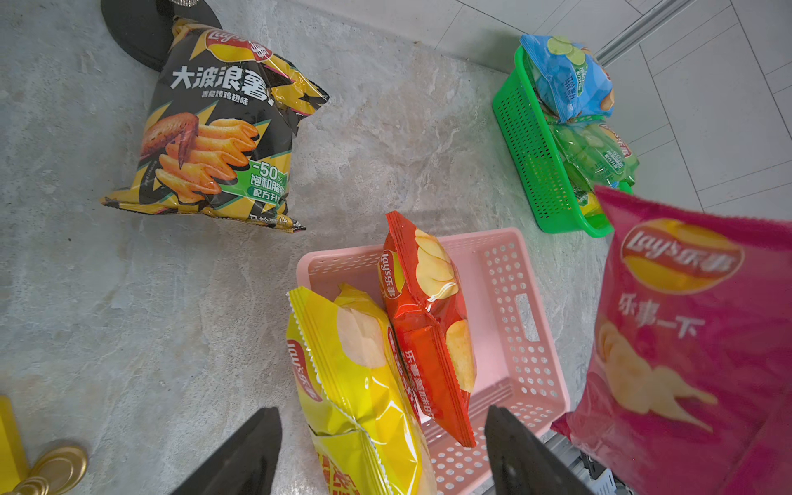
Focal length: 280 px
[INFO] distance, fingertips to the black chips bag at pixel column 232, row 100: 10.9 inches
[INFO] forward end effector travel left to the glossy yellow chip bag at pixel column 369, row 442: 1.2 inches
[INFO] gripper-frame vertical shift to the glossy yellow chip bag at pixel column 369, row 442: 2.4 inches down
